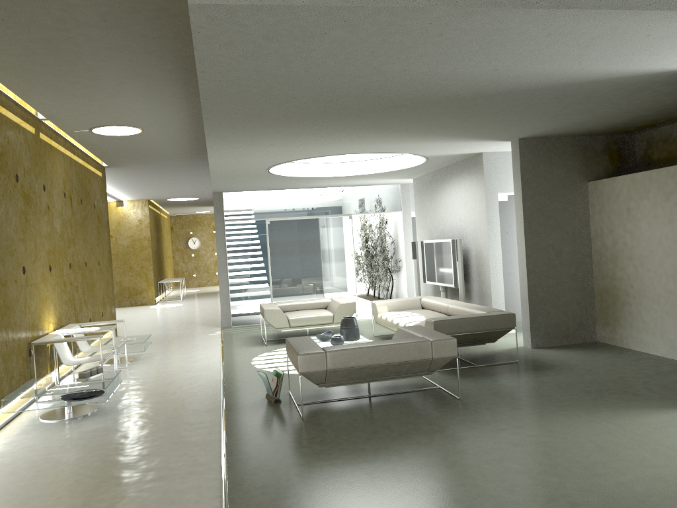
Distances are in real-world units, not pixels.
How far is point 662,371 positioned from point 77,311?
24.7 ft

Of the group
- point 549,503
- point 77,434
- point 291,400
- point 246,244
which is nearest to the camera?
point 549,503

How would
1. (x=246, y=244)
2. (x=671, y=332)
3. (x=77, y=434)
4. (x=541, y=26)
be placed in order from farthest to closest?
(x=246, y=244) → (x=671, y=332) → (x=77, y=434) → (x=541, y=26)

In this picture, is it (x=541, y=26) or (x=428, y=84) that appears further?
(x=428, y=84)

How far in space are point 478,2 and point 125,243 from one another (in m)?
16.7

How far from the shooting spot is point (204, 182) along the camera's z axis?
14984 millimetres

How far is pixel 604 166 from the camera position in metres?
7.75

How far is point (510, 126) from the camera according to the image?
6.63 m

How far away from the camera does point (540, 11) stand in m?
3.21

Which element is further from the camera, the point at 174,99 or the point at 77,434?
the point at 174,99

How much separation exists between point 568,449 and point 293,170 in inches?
271

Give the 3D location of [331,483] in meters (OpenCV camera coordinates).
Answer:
(-0.04, 1.45, 3.71)

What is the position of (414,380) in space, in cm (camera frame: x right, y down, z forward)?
(81, 135, 628)

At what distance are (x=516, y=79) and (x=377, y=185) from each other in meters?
7.74

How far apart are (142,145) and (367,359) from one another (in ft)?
19.9

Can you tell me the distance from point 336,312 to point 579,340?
3610 millimetres

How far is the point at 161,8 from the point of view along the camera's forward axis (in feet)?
14.0

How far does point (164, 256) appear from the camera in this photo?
22257 millimetres

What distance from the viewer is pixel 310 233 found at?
12010mm

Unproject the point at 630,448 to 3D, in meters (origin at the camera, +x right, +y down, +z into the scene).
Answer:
(1.97, 1.31, 3.96)

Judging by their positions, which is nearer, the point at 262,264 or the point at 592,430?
the point at 592,430

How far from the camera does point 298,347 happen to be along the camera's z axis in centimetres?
541

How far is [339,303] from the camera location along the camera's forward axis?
9.42 m
